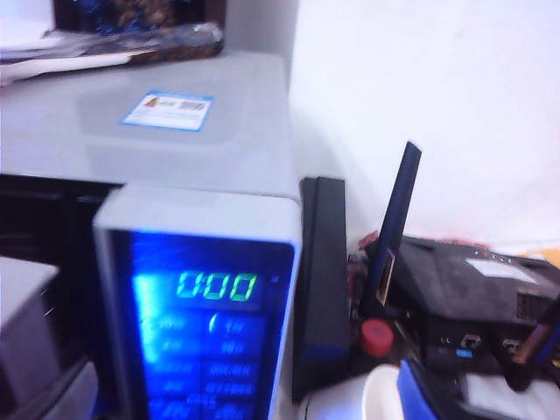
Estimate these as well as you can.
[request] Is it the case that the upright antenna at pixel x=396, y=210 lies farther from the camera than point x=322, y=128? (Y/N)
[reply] N.
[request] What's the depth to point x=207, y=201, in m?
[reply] The depth is 0.182 m.
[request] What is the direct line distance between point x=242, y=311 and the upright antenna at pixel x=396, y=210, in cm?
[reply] Looks like 25.1 cm.
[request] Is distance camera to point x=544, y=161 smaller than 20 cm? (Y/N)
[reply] N.
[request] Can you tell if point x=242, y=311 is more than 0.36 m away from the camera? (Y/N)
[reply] N.
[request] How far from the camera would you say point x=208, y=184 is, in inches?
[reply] Roughly 7.7 in from the viewpoint.
